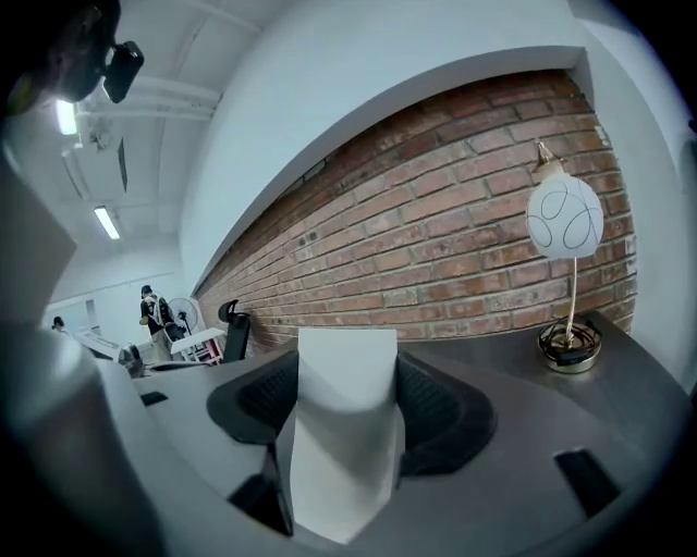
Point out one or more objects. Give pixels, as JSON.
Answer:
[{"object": "globe lamp", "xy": [565, 223]}]

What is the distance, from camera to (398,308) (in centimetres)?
50.4

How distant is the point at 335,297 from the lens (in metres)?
0.635

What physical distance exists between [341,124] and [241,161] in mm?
579

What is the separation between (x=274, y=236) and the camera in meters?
0.773

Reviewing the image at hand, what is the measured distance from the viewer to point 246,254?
990mm

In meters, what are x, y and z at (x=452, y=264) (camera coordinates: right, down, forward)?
(0.275, -0.032, 0.390)

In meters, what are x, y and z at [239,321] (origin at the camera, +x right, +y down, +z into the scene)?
(-0.778, 0.319, 1.031)

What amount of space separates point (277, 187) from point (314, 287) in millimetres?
431

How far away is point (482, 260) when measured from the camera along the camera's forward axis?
1.130 feet

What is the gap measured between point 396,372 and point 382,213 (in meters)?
0.456

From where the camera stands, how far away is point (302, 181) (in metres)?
0.601

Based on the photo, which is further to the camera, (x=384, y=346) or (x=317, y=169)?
(x=317, y=169)

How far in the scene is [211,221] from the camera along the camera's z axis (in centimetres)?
97.2

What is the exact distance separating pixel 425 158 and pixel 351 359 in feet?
1.636

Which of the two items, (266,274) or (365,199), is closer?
(365,199)

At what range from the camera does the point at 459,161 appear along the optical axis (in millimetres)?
317
